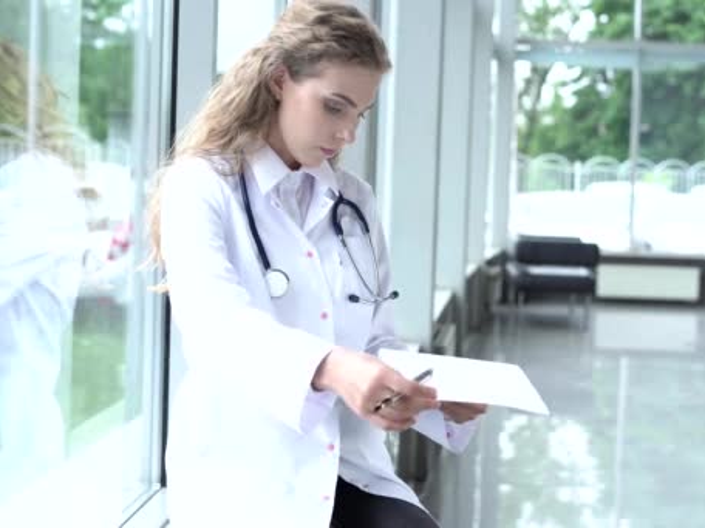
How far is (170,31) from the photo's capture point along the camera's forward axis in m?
2.82

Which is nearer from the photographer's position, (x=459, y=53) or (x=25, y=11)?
(x=25, y=11)

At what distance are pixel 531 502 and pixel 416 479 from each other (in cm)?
56

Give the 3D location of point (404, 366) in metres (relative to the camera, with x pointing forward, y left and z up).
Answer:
(1.60, -0.07, -0.15)

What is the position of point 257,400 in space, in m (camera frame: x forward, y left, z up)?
(1.57, 0.13, -0.19)

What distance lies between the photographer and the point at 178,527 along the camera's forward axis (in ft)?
5.57

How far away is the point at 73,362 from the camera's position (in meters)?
2.58

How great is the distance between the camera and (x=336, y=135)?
1718mm

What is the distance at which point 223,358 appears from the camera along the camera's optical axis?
1517 millimetres

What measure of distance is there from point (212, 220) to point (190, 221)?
0.03m

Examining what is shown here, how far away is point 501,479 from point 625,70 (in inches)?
404

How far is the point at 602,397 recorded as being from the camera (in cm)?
721

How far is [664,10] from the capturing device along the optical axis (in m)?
14.2

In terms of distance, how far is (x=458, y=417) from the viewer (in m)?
1.84

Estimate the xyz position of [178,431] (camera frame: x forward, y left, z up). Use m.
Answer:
(1.66, 0.26, -0.25)

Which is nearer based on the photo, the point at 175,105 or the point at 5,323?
the point at 5,323

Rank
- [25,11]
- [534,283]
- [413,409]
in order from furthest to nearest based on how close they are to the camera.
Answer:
[534,283] > [25,11] > [413,409]

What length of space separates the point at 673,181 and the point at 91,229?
1263 centimetres

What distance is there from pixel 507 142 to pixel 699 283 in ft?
9.81

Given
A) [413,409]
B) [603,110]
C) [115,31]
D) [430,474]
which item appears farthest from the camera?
[603,110]

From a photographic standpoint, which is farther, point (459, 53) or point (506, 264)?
point (506, 264)

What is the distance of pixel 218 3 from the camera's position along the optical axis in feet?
9.46

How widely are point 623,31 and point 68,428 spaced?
1280 centimetres
